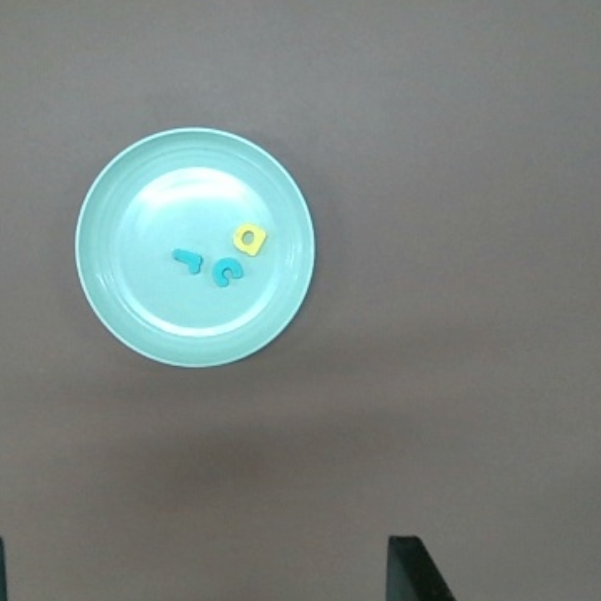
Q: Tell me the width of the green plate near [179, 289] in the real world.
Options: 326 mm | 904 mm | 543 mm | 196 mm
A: 196 mm
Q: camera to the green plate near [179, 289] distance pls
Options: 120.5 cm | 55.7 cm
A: 55.7 cm
